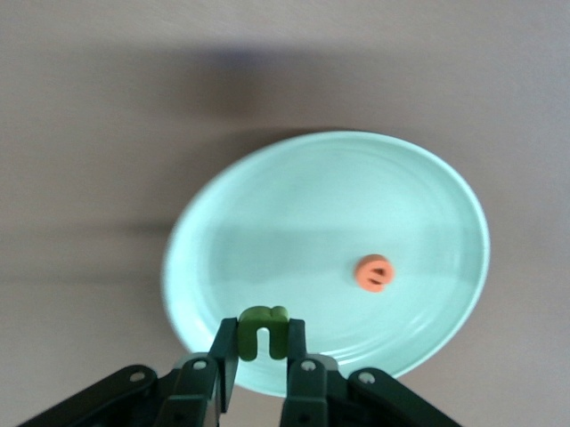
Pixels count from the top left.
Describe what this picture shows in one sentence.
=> A black gripper holds a green arch-shaped piece near a pale turquoise dish that has a small orange piece in it, on a plain grayish-beige surface.
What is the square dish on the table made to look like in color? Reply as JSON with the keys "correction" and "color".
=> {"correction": "The dish is round, not square.", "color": "pale turquoise"}
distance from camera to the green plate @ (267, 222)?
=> about 21.3cm
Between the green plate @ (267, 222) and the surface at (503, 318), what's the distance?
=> about 20.9cm
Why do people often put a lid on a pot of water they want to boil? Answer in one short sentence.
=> A lid traps heat, so the water boils sooner.
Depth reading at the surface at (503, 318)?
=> about 27.2cm
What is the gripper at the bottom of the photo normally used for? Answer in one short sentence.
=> It is used to grasp and move objects.
